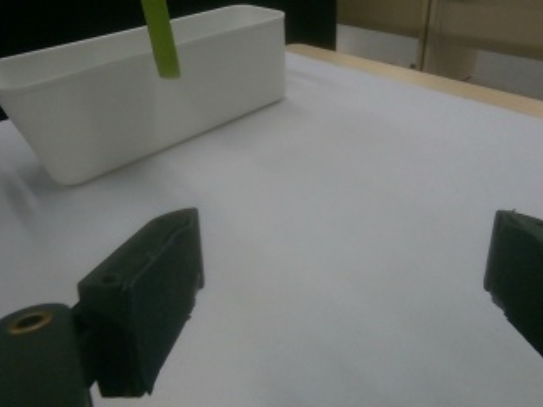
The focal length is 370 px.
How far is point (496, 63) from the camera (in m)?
2.072
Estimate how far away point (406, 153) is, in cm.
34.1
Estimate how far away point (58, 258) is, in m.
0.262
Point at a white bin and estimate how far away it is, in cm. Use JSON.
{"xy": [97, 114], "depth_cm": 30.9}
